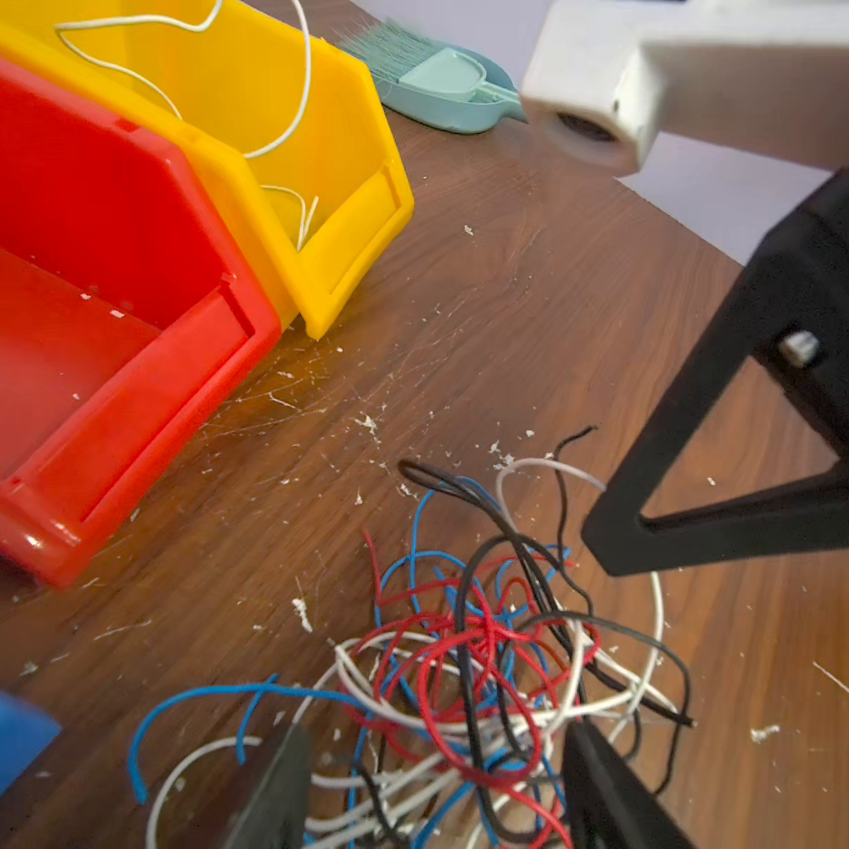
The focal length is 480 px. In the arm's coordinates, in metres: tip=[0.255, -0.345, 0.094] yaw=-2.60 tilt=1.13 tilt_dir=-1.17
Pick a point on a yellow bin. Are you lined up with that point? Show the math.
Yellow bin: at (228, 72)
Where the gripper would land, going straight down: (366, 772)
Gap right in the image: about -0.110 m
Gap up in the image: about 0.295 m
Image right, in the arm's axes = (cos(yaw), sin(yaw)) = (cos(-2.60), sin(-2.60)) = (-0.857, -0.516)
Image up, in the arm's axes = (-sin(yaw), cos(yaw)) = (0.516, -0.857)
Move = gap right * image right + gap up * image up = -0.110 * (-0.857, -0.516) + 0.295 * (0.516, -0.857) = (0.246, -0.196) m
Target = tip + move = (0.255, -0.345) + (0.246, -0.196) = (0.501, -0.541) m
Distance to move = sqrt(0.246^2 + (-0.196)^2) = 0.315 m
Lined up (within 0.02 m)? 0.315 >= 0.02, so no
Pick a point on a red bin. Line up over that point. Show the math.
Red bin: at (11, 313)
Where the gripper would land, going straight down: (366, 772)
Gap right in the image: about -0.162 m
Gap up in the image: about 0.149 m
Image right, in the arm's axes = (cos(yaw), sin(yaw)) = (cos(-2.60), sin(-2.60)) = (-0.857, -0.516)
Image up, in the arm's axes = (-sin(yaw), cos(yaw)) = (0.516, -0.857)
Move = gap right * image right + gap up * image up = -0.162 * (-0.857, -0.516) + 0.149 * (0.516, -0.857) = (0.216, -0.044) m
Target = tip + move = (0.255, -0.345) + (0.216, -0.044) = (0.471, -0.389) m
Distance to move = sqrt(0.216^2 + (-0.044)^2) = 0.220 m
Already lined up (within 0.02 m)? 0.220 >= 0.02, so no
